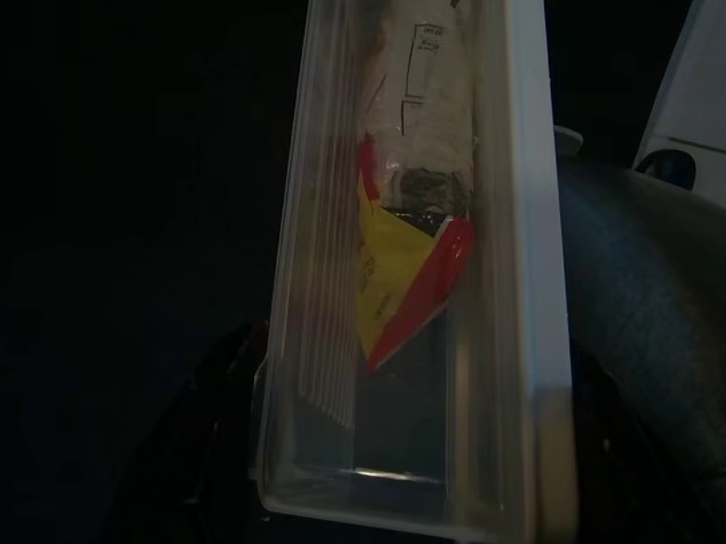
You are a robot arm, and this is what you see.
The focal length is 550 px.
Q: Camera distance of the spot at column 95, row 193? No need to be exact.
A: approx. 16 inches
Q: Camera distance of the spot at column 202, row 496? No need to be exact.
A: approx. 3 inches
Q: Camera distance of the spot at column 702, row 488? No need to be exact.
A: approx. 3 inches
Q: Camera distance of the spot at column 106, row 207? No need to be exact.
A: approx. 16 inches
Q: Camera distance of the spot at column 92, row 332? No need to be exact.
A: approx. 16 inches
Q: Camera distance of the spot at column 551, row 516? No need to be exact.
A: approx. 3 inches
